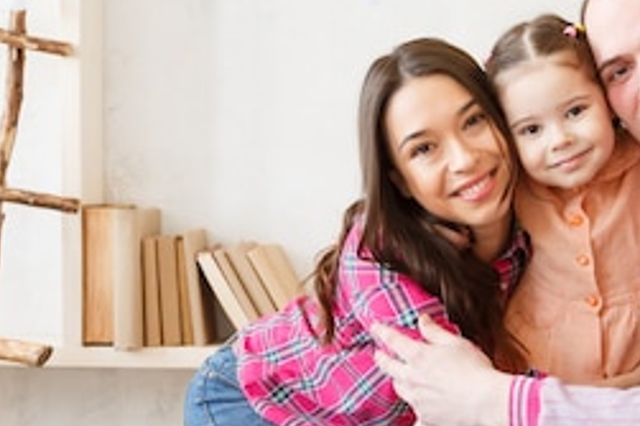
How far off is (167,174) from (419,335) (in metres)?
1.41

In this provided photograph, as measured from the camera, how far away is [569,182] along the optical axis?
178 centimetres

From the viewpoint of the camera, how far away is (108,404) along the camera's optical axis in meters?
3.17

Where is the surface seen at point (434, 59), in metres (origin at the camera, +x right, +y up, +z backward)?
(0.15, 0.20, -1.85)

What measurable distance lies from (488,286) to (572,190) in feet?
0.56

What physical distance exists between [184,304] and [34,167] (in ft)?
1.67

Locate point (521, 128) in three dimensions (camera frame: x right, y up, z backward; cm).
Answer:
(26, 11, -182)

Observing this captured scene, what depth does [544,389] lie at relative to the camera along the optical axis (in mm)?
1557

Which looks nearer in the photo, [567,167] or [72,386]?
[567,167]

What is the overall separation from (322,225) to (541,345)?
1.32 m

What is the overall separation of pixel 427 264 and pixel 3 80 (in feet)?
5.24

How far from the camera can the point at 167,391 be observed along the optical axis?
315 cm

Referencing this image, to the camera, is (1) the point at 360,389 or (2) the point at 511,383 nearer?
(2) the point at 511,383

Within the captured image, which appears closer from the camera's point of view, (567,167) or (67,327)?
(567,167)

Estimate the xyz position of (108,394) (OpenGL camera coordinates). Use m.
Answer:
(-0.47, -0.41, -3.17)

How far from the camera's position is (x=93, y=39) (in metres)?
3.03

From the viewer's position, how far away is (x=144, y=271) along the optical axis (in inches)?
115

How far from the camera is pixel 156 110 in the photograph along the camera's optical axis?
311cm

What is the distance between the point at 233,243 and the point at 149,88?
39 centimetres

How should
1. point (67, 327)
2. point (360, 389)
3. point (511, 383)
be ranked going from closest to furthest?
1. point (511, 383)
2. point (360, 389)
3. point (67, 327)

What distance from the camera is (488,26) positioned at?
3.05m

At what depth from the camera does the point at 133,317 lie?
286 cm

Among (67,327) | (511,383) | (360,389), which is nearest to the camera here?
(511,383)
